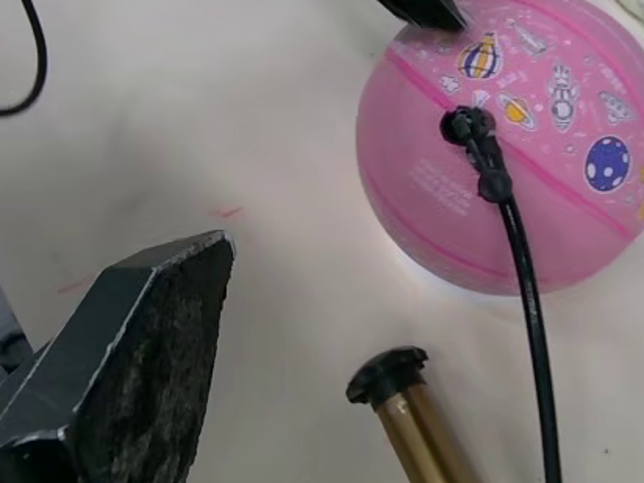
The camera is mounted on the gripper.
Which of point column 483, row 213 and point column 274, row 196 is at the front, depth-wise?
Point column 483, row 213.
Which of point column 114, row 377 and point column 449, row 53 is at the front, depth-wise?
Point column 114, row 377.
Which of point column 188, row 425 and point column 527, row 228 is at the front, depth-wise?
Point column 188, row 425.
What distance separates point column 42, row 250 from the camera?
38.8 cm.
